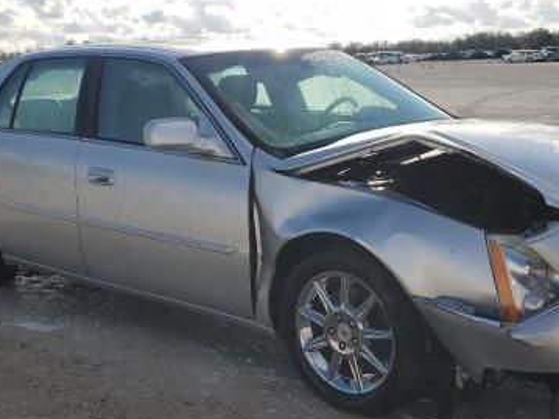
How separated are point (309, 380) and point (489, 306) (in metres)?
1.04

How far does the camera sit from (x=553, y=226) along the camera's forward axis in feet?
9.97

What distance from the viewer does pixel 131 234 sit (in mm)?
4132

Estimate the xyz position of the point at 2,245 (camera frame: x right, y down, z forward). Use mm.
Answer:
(-1787, 232, 5059)

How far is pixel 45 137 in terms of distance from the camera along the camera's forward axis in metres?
4.66

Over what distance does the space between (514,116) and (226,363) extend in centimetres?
1421

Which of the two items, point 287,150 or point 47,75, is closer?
point 287,150

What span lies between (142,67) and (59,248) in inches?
46.6

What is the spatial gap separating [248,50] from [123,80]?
714 millimetres

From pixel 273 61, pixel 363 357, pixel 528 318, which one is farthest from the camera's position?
pixel 273 61

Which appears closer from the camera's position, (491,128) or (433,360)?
(433,360)

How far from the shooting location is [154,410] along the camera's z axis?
3586mm

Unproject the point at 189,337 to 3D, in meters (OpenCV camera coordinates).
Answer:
(-0.51, 0.73, 4.44)

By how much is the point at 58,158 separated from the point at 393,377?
2380mm

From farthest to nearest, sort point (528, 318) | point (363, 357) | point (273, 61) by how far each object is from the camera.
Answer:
point (273, 61)
point (363, 357)
point (528, 318)

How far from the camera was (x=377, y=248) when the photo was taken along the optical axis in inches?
124

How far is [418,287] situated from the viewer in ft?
10.1

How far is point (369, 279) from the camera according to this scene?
323 cm

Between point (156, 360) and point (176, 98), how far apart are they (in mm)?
1380

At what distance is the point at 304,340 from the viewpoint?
11.7 feet

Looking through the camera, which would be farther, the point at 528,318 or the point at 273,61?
the point at 273,61

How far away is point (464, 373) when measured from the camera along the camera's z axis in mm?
3130

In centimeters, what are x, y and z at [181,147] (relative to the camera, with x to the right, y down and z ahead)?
(-47, -30, 373)
